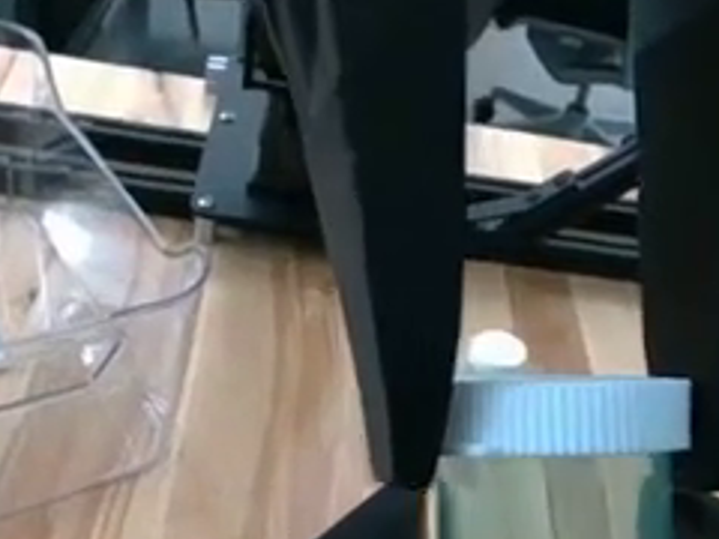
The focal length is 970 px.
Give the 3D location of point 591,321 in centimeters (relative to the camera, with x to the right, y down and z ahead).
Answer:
(14.4, 3.2, 58.9)

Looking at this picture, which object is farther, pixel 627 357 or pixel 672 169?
pixel 627 357

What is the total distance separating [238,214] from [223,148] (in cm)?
6.0

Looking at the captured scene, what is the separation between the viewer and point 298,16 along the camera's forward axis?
95 mm

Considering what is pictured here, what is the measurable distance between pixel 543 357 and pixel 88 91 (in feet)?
1.20

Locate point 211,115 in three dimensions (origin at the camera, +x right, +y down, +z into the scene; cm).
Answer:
(-9.9, -10.4, 69.0)

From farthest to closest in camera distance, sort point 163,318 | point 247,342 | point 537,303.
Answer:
point 537,303 > point 247,342 > point 163,318

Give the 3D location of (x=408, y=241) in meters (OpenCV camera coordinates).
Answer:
(0.005, -0.002, 0.087)

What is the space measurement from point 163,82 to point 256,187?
0.554 feet

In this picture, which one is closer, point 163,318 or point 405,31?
point 405,31

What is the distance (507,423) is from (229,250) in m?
0.51

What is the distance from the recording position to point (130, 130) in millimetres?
657

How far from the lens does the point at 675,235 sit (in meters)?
0.10

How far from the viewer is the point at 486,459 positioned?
0.09m

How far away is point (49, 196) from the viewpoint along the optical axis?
58.7cm

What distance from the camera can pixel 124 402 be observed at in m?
0.41

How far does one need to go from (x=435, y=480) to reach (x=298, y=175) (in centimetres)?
50.7

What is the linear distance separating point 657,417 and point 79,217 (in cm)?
48.9

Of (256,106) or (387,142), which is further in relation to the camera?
(256,106)

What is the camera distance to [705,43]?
10.4 centimetres

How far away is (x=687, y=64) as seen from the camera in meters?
0.11

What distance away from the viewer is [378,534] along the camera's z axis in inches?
3.39

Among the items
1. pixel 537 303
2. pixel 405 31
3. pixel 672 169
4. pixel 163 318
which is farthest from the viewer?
pixel 537 303
